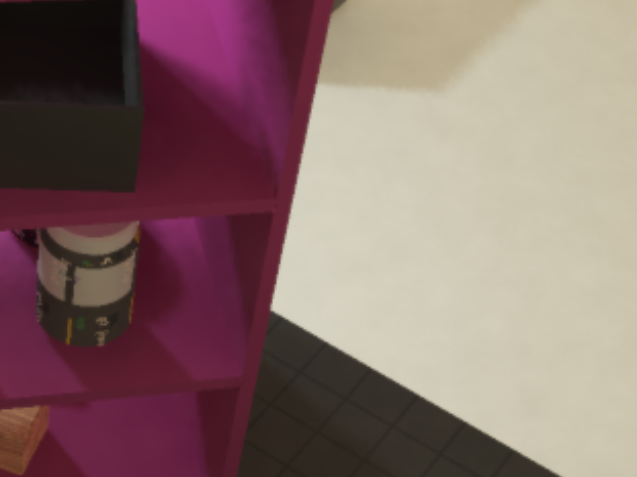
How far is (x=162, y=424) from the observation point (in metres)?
1.266

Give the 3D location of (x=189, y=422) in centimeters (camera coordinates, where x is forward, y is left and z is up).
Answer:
(126.6, 9.9, -14.1)

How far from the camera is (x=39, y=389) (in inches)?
41.85

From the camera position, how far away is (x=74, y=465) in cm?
122.4

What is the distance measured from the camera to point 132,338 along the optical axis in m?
1.108

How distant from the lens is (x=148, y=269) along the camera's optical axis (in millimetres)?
1157

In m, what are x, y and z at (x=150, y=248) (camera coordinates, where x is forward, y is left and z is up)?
(1.171, 0.119, -0.007)

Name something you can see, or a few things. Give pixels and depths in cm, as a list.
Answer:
- bin [31,68]: 103.4 cm

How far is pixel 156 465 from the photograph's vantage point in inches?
48.70

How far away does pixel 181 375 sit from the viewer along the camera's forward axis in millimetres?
1091

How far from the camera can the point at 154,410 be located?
1.275 m

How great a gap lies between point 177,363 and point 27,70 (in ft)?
0.711
